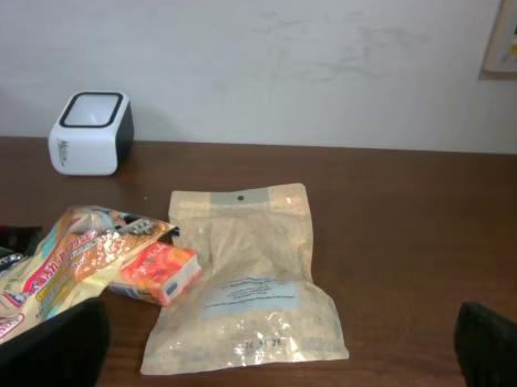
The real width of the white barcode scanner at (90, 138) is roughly 116 mm.
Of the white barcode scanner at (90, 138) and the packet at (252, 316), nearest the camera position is the packet.
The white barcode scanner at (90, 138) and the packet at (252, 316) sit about 361 mm from each other.
